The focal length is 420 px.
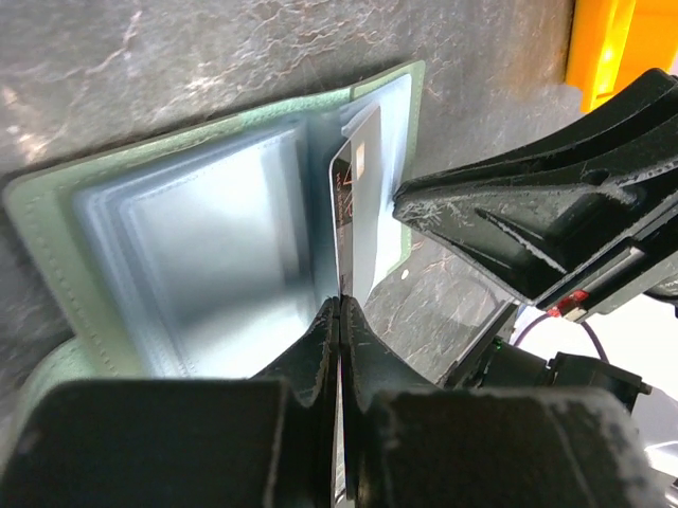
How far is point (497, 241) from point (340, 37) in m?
0.111

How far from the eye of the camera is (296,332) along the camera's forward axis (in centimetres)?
16.9

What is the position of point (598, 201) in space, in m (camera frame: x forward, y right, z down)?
(0.171, 0.105, -0.022)

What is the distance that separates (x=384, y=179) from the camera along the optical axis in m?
0.179

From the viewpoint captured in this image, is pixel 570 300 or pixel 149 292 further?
pixel 570 300

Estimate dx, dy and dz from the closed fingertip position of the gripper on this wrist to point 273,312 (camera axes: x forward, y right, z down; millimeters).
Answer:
(5, -24, 2)

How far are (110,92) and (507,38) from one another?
249 millimetres

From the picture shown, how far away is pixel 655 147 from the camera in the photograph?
151 millimetres

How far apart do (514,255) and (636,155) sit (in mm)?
64

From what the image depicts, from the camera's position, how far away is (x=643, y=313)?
65.5 cm

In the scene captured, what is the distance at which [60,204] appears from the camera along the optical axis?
9.1 cm

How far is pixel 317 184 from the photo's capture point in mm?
145

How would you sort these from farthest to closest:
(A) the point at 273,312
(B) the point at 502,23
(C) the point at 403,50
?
(B) the point at 502,23, (C) the point at 403,50, (A) the point at 273,312

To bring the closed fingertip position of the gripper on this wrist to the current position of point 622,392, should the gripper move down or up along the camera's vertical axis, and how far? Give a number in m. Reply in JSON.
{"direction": "down", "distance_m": 0.108}

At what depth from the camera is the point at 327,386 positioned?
7.4cm

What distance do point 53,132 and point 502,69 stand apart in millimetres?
263

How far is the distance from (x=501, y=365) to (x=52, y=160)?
448 mm

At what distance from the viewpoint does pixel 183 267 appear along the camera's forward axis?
11.6 centimetres

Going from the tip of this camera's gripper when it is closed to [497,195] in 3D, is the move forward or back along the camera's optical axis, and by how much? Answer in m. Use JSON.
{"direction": "forward", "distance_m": 0.024}

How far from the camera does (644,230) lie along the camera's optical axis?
161 mm

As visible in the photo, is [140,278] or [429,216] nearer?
[140,278]

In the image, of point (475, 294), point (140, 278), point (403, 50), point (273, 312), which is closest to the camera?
point (140, 278)

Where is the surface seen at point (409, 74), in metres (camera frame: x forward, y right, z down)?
(0.180, 0.028, -0.079)

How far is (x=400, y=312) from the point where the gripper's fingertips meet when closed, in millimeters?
121

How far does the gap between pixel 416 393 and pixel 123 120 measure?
0.095 meters

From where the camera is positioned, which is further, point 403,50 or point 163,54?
point 403,50

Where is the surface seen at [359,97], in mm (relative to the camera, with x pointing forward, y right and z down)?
(155, 5, -59)
